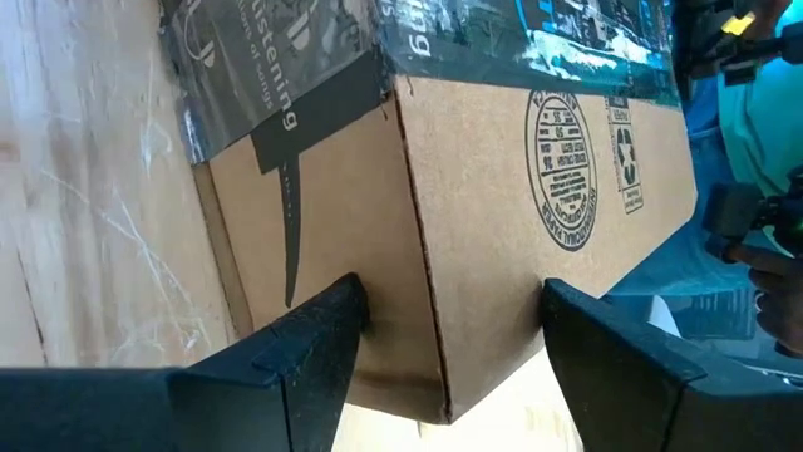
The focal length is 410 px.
[request] How do I get my jaws over to the box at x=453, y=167? Need all three directions. Report lengths in inches. Leave out the unit. Count right and down and forward as positive.
[reply] 0.0, -1.5, -0.2
